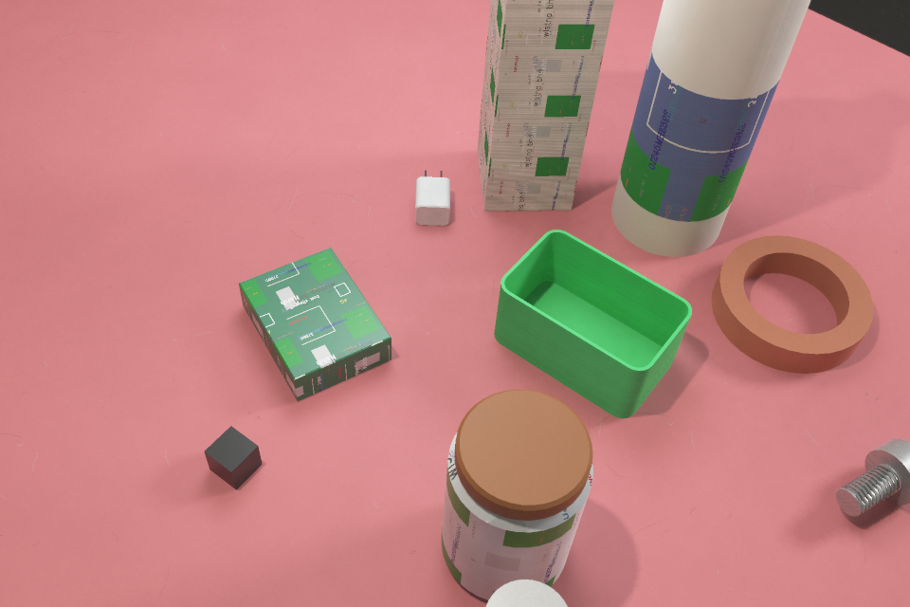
<question>Which sits further from the lens, the bin at (594,313) or the block at (233,457)?</question>
<answer>the bin</answer>
<question>Which sits further from the lens, point (666,583) or point (501,111)?</question>
<answer>point (501,111)</answer>
<question>Which sits further from the lens, point (617,129) or the bolt at (879,479)?</question>
<answer>point (617,129)</answer>
<question>Which sits further from the lens, point (445,217) or point (312,408)?</question>
<answer>point (445,217)</answer>
<question>Work out how far point (864,504) is from the camera's viewpoint. (Unit: millimeters)</question>
<answer>586 mm</answer>
<question>How much distance lies between the bolt at (879,479) and point (666,583), point to point? (Unit: millimeters)</question>
<answer>150 mm</answer>
